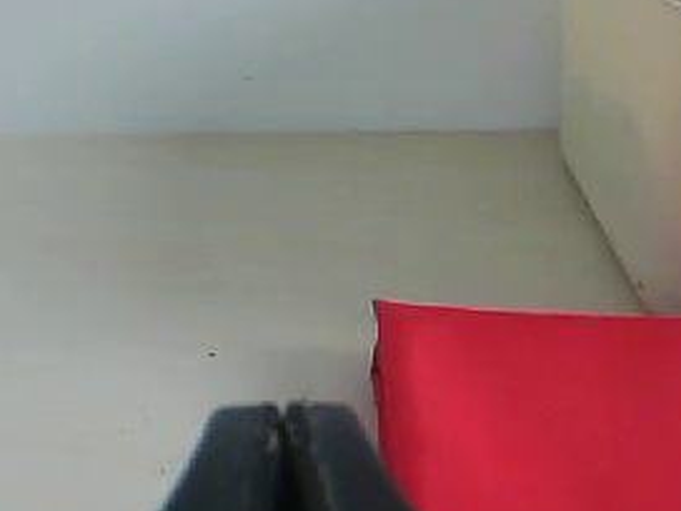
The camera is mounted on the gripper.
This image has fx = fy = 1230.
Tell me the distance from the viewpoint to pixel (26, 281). 55.5 cm
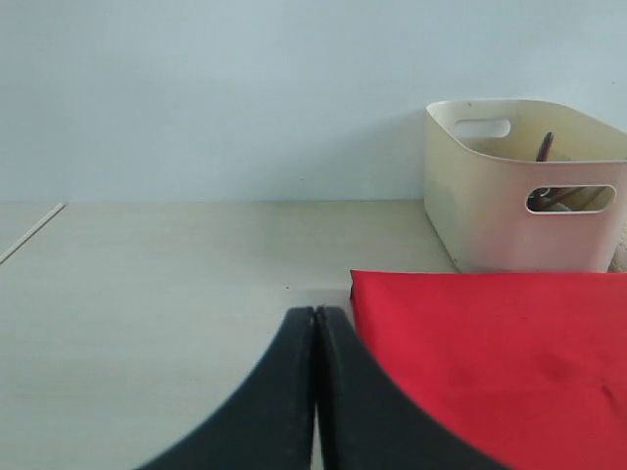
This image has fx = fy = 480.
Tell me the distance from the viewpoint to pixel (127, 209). 67.2 cm
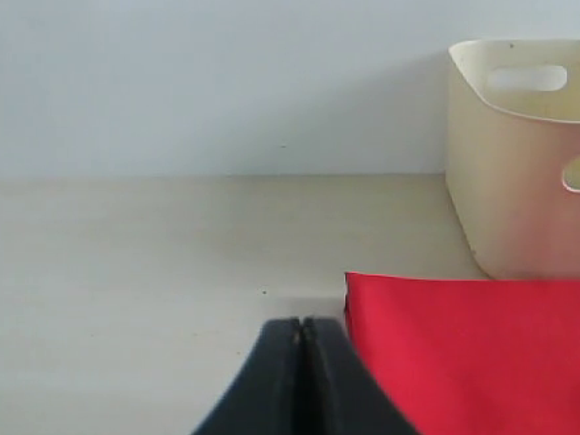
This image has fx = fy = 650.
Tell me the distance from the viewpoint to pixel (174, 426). 38.9 cm
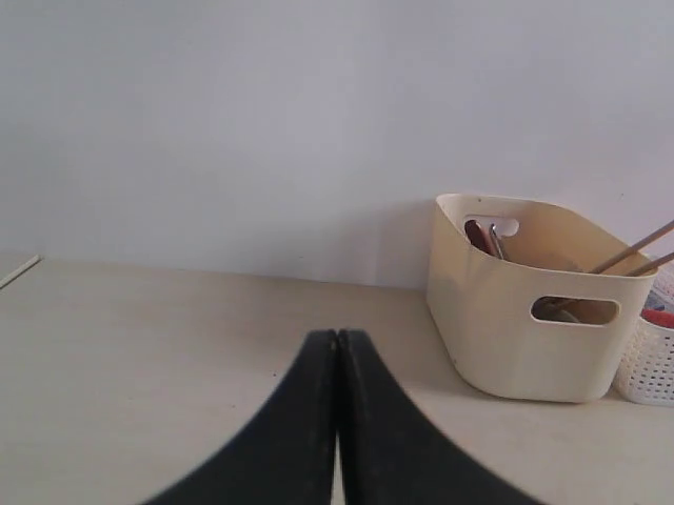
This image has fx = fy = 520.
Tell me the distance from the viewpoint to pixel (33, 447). 38.8 cm
